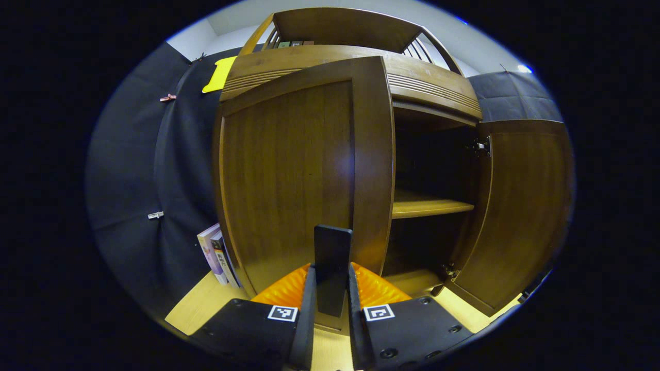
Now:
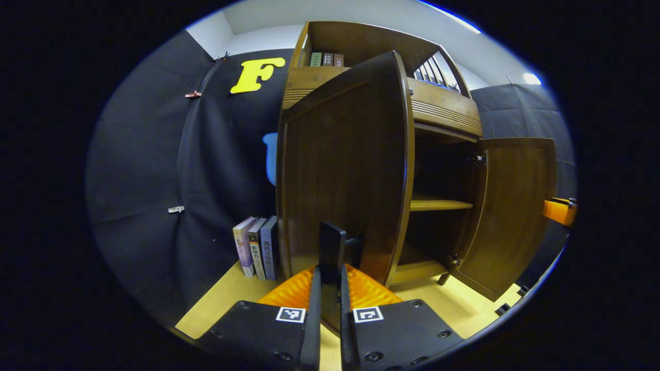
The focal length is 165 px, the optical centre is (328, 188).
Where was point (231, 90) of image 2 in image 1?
[203, 90]
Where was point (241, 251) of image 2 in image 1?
[209, 259]
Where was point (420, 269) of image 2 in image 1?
[410, 281]
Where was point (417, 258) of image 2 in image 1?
[404, 269]
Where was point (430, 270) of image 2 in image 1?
[421, 281]
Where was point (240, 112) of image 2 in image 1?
[211, 111]
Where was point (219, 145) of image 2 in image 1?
[192, 147]
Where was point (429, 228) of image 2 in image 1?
[422, 231]
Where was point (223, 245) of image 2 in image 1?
hidden
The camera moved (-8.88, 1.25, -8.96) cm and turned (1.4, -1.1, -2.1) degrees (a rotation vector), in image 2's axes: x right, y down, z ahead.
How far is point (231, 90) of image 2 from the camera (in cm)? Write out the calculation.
Same point in image 1: (203, 90)
Lens distortion: too large to triangulate
Depth by eye ≈ 63.5 cm
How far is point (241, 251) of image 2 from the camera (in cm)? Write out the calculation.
Same point in image 1: (209, 259)
Lens distortion: too large to triangulate
Depth by eye ≈ 48.9 cm
